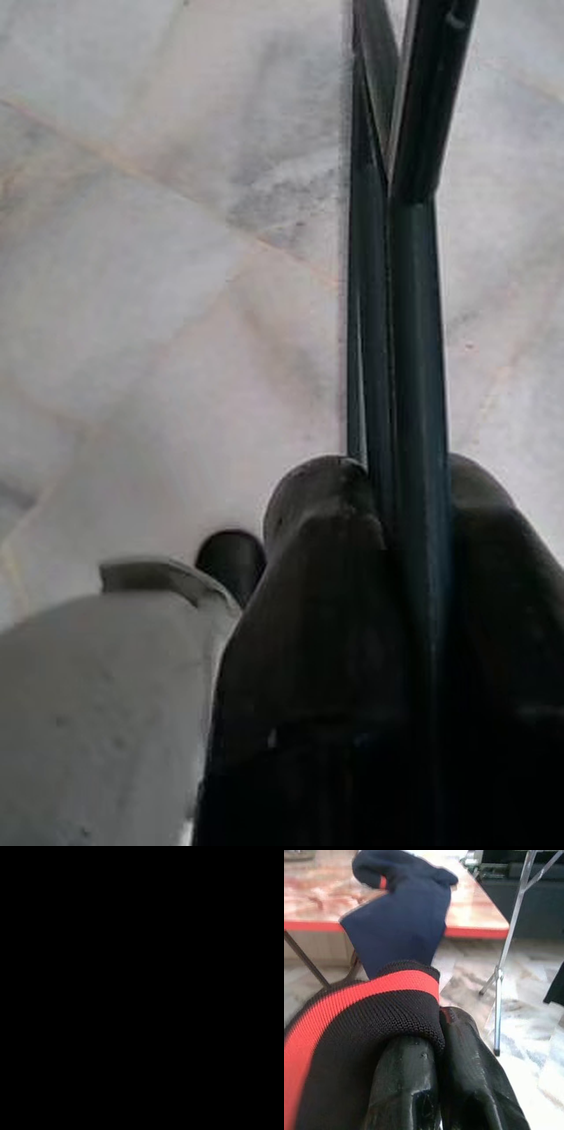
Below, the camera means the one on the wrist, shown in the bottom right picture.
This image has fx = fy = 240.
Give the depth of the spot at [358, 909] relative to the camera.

0.398 meters

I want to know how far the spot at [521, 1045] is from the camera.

1.149 meters

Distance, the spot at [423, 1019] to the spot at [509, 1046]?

1.173 meters

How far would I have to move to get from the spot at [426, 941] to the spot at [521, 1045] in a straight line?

0.962 meters

